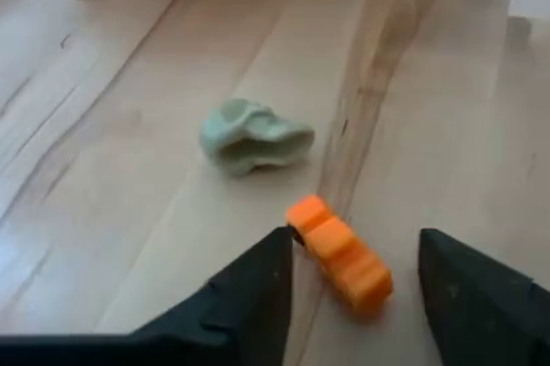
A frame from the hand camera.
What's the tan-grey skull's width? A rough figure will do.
Approx. 0.03m

